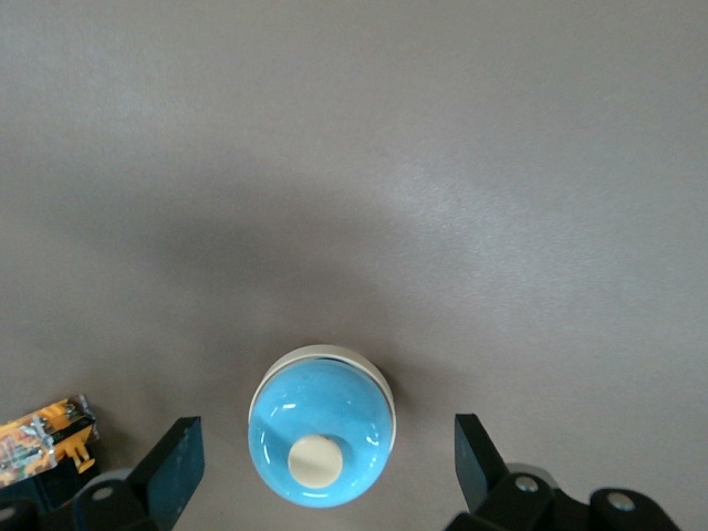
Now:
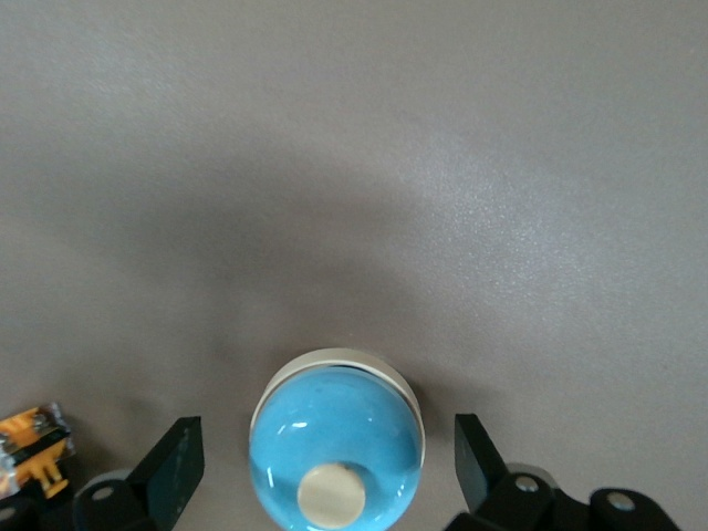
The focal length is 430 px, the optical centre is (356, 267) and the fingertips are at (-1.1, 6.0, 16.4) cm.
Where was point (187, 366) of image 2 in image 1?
[195, 362]
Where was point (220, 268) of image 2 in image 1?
[223, 278]
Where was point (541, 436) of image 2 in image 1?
[495, 417]
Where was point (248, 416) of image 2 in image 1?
[247, 402]
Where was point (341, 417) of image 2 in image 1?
[324, 400]
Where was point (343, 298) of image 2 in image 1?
[327, 302]
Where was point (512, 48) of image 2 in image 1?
[462, 96]
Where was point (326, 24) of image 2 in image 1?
[310, 77]
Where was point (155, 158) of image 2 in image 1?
[167, 186]
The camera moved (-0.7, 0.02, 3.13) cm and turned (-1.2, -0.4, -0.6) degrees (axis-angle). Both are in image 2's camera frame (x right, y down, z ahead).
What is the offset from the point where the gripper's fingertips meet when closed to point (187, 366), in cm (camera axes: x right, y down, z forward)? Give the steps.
Match in image 1: (195, 362)
Lens distortion: small
Without the rotation = (195, 362) rotated by (1.2, 0.4, 0.6) degrees = (198, 351)
Parallax in y = 351 - 366 = -15 px
Pixels from centre = 351 - 267 = 84 px
Depth = (focal length · move down - pixels from centre · move ahead) / parallax = (430 · 0.02 - 84 · 3.13) / (-15) = (8.6 - 262.92) / (-15) = -254.32 / (-15) = 17.0 cm
Right of the camera = (x - centre x) · depth / focal length = (187 - 356) · 17.0 / 430 = -6.7 cm
Down from the camera = (y - centre y) · depth / focal length = (366 - 267) · 17.0 / 430 = 3.9 cm
Offset = (right, down, depth) - fingertips = (-6.7, 3.9, 17.0) - (-1.1, 6.0, 16.4) = (-5.6, -2.1, 0.6) cm
Between the fingers? no
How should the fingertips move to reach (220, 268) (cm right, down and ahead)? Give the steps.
Match in image 1: (223, 278)
Lens distortion: small
Without the rotation = (223, 278) rotated by (1.2, 0.4, 0.6) degrees = (226, 268)
Parallax in x = 226 - 220 = 6 px, too small to triangulate
Depth ≈ 16.0 cm
Right of the camera = (x - centre x) · depth / focal length = (220 - 356) · 16.0 / 430 = -5.1 cm
Down from the camera = (y - centre y) · depth / focal length = (268 - 267) · 16.0 / 430 = 0.0 cm
Offset = (right, down, depth) - fingertips = (-5.1, 0.0, 16.0) - (-1.1, 6.0, 16.4) = (-4.0, -6.0, -0.4) cm
Between the fingers? no
